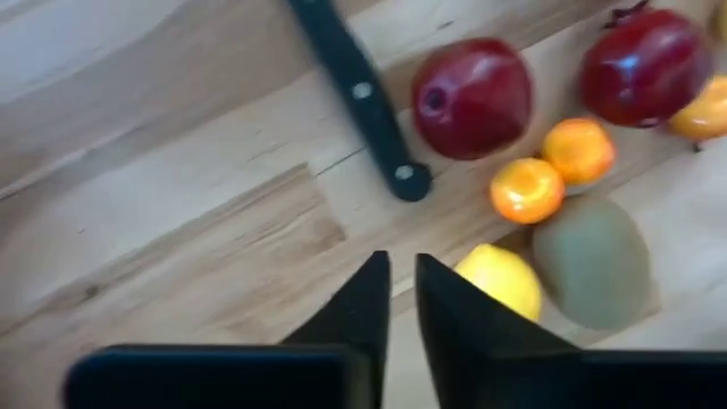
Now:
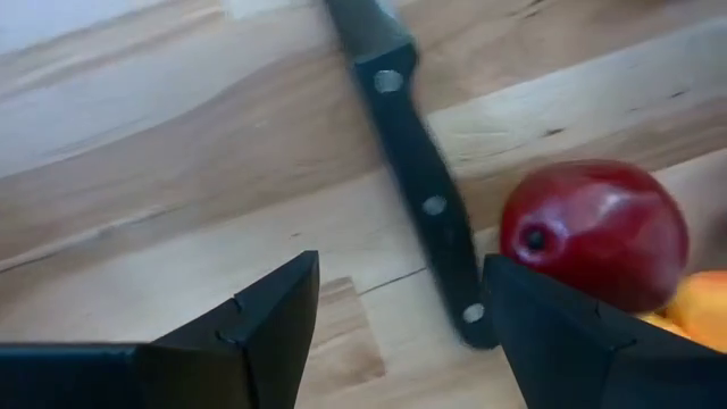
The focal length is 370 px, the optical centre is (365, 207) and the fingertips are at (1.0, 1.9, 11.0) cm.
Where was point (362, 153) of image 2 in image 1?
[299, 57]
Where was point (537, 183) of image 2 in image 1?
[434, 60]
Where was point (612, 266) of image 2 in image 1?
[483, 110]
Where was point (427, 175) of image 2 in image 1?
[353, 67]
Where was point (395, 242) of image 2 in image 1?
[336, 127]
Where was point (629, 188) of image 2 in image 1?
[494, 53]
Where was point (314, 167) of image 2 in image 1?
[262, 74]
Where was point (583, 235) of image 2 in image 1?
[463, 90]
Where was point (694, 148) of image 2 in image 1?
[546, 29]
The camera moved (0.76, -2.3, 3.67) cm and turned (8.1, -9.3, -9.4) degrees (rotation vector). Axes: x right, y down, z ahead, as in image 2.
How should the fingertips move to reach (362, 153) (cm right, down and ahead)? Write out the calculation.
In image 1: (299, 57)
Lens distortion: small
Without the rotation = (299, 57) rotated by (-8.1, 9.3, 9.4) degrees = (381, 113)
Disparity in y = 113 - 153 = -40 px
Pixels from centre = 113 - 207 = -94 px
Depth = (focal length * move down - pixels from centre * move ahead) / disparity = (370 * (-2.3) - (-94) * 3.67) / (-40) = (-851 - (-344.98)) / (-40) = -506.02 / (-40) = 12.7 cm
Right of the camera = (x - centre x) * depth / focal length = (362 - 365) * 12.7 / 370 = -0.1 cm
Down from the camera = (y - centre y) * depth / focal length = (153 - 207) * 12.7 / 370 = -1.9 cm
From the fingertips = (right, down, depth) - fingertips = (-0.1, -1.9, 12.7) - (1.0, 1.9, 11.0) = (-1.1, -3.8, 1.7) cm
Between the fingers? no
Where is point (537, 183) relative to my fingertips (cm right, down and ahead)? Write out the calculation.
In image 1: (434, 60)
Lens distortion: small
Without the rotation = (434, 60) rotated by (-8.1, 9.3, 9.4) degrees = (513, 130)
Disparity in y = 130 - 183 = -53 px
Pixels from centre = 130 - 207 = -77 px
Depth = (focal length * move down - pixels from centre * move ahead) / disparity = (370 * (-2.3) - (-77) * 3.67) / (-53) = (-851 - (-282.59)) / (-53) = -568.41 / (-53) = 10.7 cm
Right of the camera = (x - centre x) * depth / focal length = (537 - 365) * 10.7 / 370 = 5.0 cm
Down from the camera = (y - centre y) * depth / focal length = (183 - 207) * 10.7 / 370 = -0.7 cm
From the fingertips = (right, down, depth) - fingertips = (5.0, -0.7, 10.7) - (1.0, 1.9, 11.0) = (4.0, -2.6, -0.3) cm
Between the fingers? no
